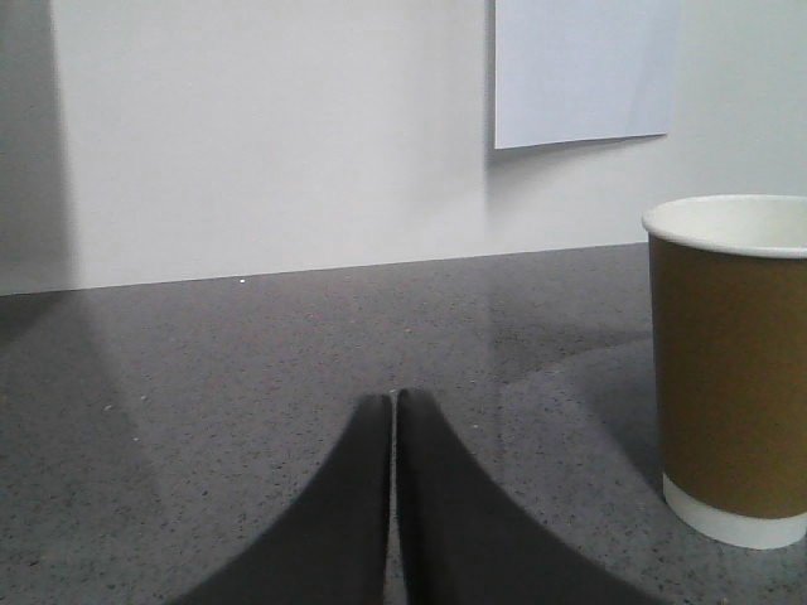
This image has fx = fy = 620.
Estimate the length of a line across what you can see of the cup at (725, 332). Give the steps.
Physical span ≈ 14.7 cm
Endpoints: (725, 195), (725, 542)
Span in pixels = 542 - 195 = 347 px
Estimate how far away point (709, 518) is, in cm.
26.0
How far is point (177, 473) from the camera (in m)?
0.324
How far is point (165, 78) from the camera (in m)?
0.598
